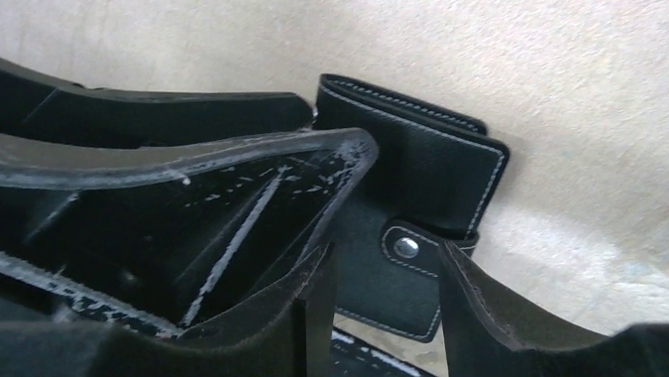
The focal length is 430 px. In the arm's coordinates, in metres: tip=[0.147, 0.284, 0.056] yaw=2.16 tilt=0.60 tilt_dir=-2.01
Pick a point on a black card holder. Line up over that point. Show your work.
Black card holder: pixel (416, 203)
Going straight down, the gripper lands at: (413, 215)
Error right in the picture: about 0.001 m
Error up in the picture: about 0.005 m
Picture right, in the arm's axes = (cos(yaw), sin(yaw)) = (cos(2.16), sin(2.16)) = (-0.556, 0.831)
Picture up, in the arm's axes = (-sin(yaw), cos(yaw)) = (-0.831, -0.556)
Move = error right * picture right + error up * picture up = 0.001 * (-0.556, 0.831) + 0.005 * (-0.831, -0.556) = (-0.005, -0.002) m
Goal = tip + move = (0.147, 0.284) + (-0.005, -0.002) = (0.142, 0.282) m
Distance to move = sqrt((-0.005)^2 + (-0.002)^2) = 0.005 m
Lined up already (within 0.02 m)? 0.005 < 0.02, so yes
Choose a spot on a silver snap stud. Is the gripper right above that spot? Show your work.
Silver snap stud: pixel (405, 246)
Going straight down, the gripper lands at: (413, 215)
Error right in the picture: about -0.003 m
Error up in the picture: about -0.014 m
Picture right, in the arm's axes = (cos(yaw), sin(yaw)) = (cos(2.16), sin(2.16)) = (-0.556, 0.831)
Picture up, in the arm's axes = (-sin(yaw), cos(yaw)) = (-0.831, -0.556)
Move = error right * picture right + error up * picture up = -0.003 * (-0.556, 0.831) + (-0.014) * (-0.831, -0.556) = (0.013, 0.005) m
Goal = tip + move = (0.147, 0.284) + (0.013, 0.005) = (0.160, 0.289) m
Distance to move = sqrt(0.013^2 + 0.005^2) = 0.014 m
Lined up (within 0.02 m)? 0.014 < 0.02, so yes
